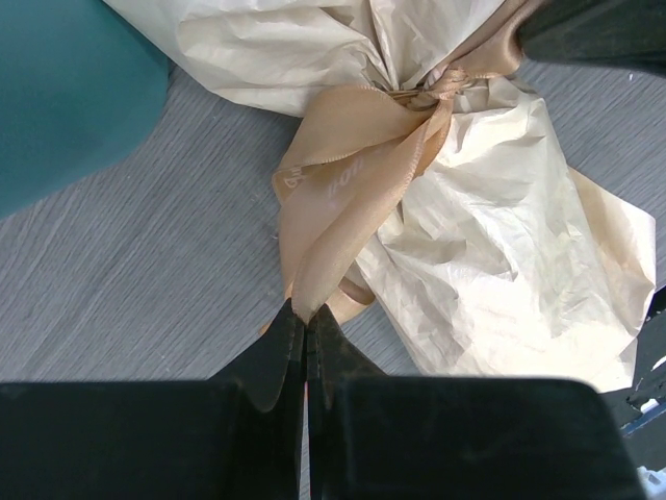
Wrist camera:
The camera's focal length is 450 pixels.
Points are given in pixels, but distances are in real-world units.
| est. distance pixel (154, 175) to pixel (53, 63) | 4 in |
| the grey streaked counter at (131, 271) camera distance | 9 in |
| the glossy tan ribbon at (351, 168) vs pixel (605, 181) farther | pixel (605, 181) |
